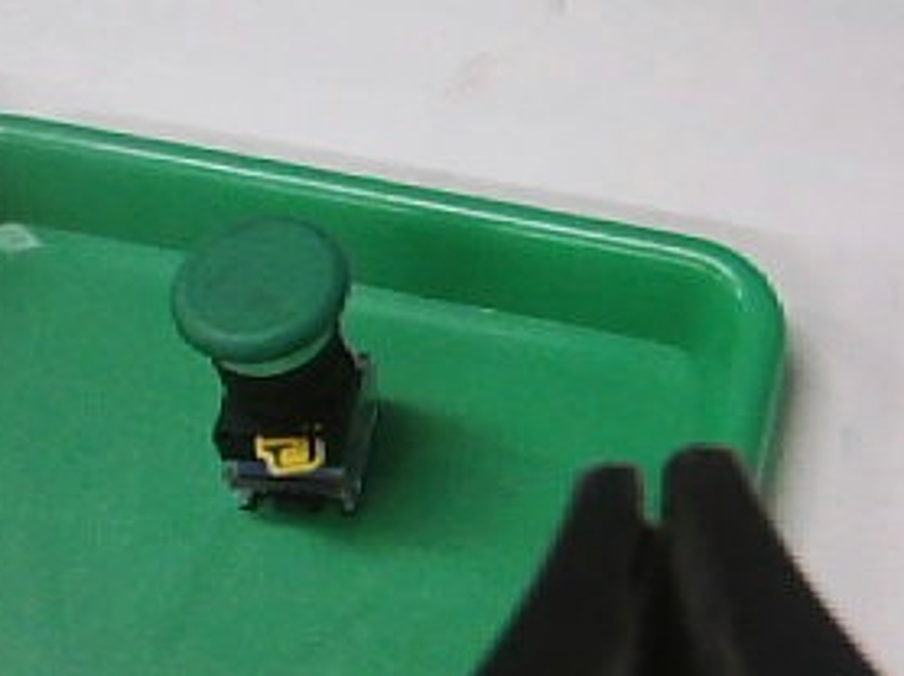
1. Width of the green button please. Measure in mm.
Roughly 37mm
